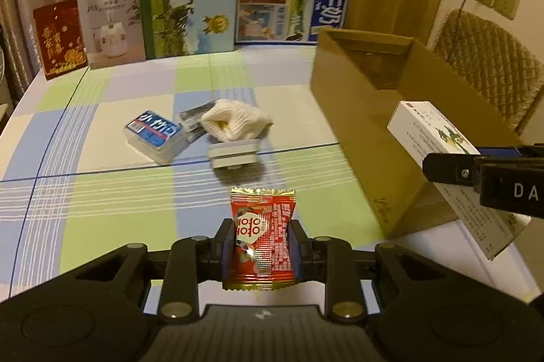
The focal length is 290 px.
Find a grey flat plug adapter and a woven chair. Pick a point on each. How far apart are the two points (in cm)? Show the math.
Grey flat plug adapter: pixel (234, 154), depth: about 35.3 cm
Woven chair: pixel (486, 63), depth: about 66.1 cm
Gap in the image plane: about 76.1 cm
Depth gap = 66.1 - 35.3 = 30.8 cm
Total distance = sqrt(gap in the image plane^2 + depth gap^2) = sqrt(76.1^2 + 30.8^2) = 82.1 cm
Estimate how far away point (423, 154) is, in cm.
18.3
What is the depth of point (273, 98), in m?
0.526
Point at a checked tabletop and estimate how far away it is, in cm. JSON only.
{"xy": [86, 204], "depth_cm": 32.8}
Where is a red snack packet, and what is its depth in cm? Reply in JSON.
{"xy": [261, 238], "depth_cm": 15.1}
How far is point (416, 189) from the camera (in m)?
0.268
